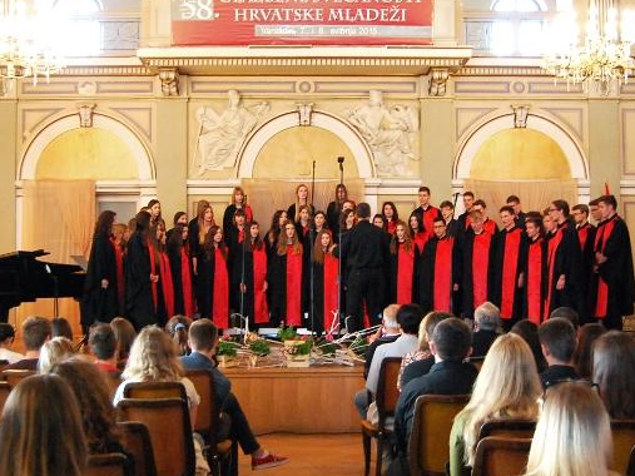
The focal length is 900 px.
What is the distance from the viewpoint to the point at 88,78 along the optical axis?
45.5ft

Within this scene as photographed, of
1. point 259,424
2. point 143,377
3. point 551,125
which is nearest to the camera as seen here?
point 143,377

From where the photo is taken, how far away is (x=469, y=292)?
35.6 feet

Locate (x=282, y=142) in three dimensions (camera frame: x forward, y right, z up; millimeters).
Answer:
(14229, -554, 1506)

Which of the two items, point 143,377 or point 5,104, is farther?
point 5,104

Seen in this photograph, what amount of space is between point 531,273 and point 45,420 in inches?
349

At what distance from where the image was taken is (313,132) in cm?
1424

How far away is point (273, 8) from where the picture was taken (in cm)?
1301

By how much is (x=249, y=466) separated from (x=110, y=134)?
9.00 metres

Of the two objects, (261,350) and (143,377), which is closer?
(143,377)

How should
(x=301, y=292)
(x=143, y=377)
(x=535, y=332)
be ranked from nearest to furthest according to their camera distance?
(x=143, y=377) → (x=535, y=332) → (x=301, y=292)

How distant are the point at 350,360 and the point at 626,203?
302 inches

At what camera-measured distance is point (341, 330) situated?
11.6 meters

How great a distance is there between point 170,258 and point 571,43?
19.1 feet

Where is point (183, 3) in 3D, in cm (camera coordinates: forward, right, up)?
(1283, -190, 333)

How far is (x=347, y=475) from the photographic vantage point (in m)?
6.21

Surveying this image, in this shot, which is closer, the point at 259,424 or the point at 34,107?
the point at 259,424

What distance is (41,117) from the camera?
45.3 ft

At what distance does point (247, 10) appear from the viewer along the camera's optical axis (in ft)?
42.5

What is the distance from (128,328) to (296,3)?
327 inches

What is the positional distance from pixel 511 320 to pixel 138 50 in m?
6.56

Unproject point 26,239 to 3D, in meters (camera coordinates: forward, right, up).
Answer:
(13.78, -4.49, -0.03)

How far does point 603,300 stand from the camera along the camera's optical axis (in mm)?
10186
